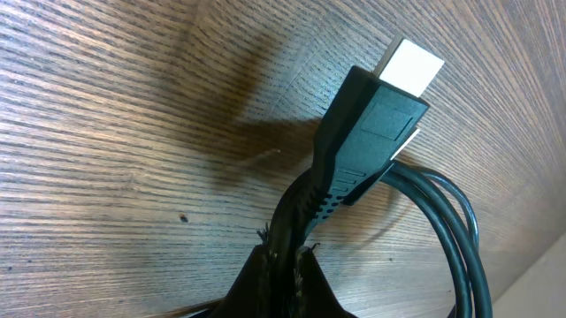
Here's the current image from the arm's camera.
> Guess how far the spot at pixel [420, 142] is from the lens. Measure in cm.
~16.5 centimetres.
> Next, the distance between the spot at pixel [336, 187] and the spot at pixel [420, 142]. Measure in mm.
~108 millimetres.
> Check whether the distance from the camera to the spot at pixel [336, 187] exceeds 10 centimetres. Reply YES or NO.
NO.
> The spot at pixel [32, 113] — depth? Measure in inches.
~2.8 inches.
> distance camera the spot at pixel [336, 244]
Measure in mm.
~179 millimetres.
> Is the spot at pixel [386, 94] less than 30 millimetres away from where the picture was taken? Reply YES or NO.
NO.
